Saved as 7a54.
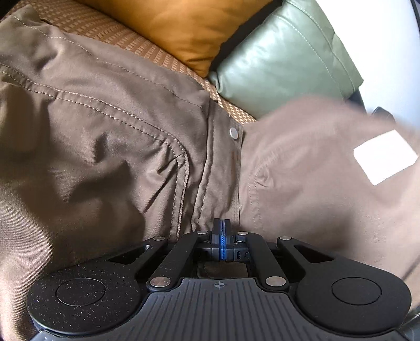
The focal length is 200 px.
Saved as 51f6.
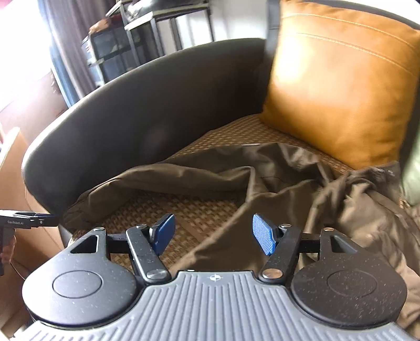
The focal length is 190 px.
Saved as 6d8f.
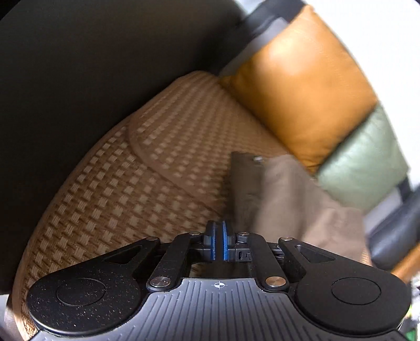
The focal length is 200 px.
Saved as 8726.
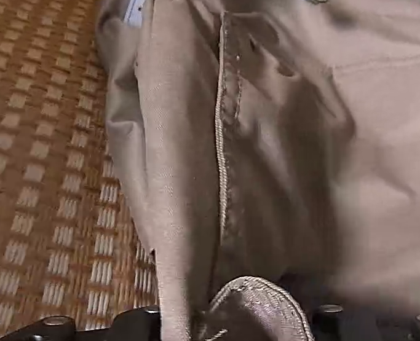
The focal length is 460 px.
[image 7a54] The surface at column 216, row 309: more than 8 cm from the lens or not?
No
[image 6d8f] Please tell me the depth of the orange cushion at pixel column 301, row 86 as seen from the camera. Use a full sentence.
Relative to the camera, the orange cushion at pixel column 301, row 86 sits at a depth of 44.0 cm.
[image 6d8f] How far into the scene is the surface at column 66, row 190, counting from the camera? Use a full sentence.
The z-distance from the camera to the surface at column 66, row 190 is 13.1 cm.
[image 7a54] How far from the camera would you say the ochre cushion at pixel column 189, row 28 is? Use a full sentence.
Looking through the camera, the ochre cushion at pixel column 189, row 28 is about 30.5 cm away.
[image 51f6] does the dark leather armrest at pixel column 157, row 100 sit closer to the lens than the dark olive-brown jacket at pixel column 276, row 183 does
No
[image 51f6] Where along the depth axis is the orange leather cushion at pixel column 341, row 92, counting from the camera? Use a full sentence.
The camera's distance to the orange leather cushion at pixel column 341, row 92 comes out to 35.4 cm.
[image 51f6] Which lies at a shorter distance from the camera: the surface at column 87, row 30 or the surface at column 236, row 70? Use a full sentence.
From the camera's viewpoint, the closer of the surface at column 87, row 30 and the surface at column 236, row 70 is the surface at column 236, row 70.
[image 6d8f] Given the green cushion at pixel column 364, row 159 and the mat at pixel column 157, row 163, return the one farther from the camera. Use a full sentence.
Of the green cushion at pixel column 364, row 159 and the mat at pixel column 157, row 163, the one sitting further away is the green cushion.
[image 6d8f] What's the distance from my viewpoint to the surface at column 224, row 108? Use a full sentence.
The camera is separated from the surface at column 224, row 108 by 40.6 cm.
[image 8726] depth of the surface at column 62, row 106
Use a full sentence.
The surface at column 62, row 106 has a depth from the camera of 22.3 cm.
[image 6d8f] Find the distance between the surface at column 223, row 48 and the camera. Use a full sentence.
Seen from the camera, the surface at column 223, row 48 lies at a depth of 49.9 cm.
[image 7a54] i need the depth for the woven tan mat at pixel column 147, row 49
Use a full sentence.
Along the camera's viewing axis, the woven tan mat at pixel column 147, row 49 is 27.9 cm out.
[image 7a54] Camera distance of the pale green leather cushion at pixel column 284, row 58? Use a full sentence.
The pale green leather cushion at pixel column 284, row 58 has a depth from the camera of 39.8 cm.
